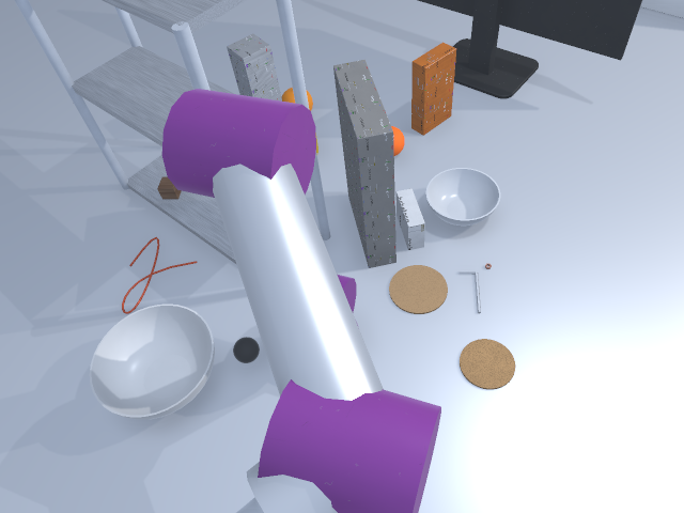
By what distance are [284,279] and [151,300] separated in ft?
2.159

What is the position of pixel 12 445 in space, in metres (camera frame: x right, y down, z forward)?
(-0.517, 0.296, 0.857)

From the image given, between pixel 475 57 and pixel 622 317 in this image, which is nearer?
pixel 622 317

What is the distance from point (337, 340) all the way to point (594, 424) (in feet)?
1.854

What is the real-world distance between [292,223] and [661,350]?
0.697m

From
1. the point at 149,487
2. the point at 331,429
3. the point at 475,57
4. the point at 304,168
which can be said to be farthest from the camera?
the point at 475,57

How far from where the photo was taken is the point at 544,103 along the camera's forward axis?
124.0 cm

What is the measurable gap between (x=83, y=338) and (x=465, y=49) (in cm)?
109.6

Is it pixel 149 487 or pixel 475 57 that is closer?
pixel 149 487

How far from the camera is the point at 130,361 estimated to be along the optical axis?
0.909 meters

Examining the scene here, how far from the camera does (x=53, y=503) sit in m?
0.796

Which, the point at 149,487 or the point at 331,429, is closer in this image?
the point at 331,429

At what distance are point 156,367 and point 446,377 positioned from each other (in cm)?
47.7

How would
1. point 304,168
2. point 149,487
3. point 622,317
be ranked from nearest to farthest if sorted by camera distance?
point 304,168, point 149,487, point 622,317

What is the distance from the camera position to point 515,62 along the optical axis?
132.6cm

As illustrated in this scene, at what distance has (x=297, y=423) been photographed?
0.375 meters

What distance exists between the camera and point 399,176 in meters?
1.139

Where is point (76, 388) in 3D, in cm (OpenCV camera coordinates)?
(-44.1, 21.9, 90.7)

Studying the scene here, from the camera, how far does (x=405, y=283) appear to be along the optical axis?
969 mm

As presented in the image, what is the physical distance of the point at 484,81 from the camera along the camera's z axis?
1.291 meters

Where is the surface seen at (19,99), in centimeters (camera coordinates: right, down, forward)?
(-85.0, -41.3, 144.2)

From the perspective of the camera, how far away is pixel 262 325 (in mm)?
429

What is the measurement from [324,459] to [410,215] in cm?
66.5
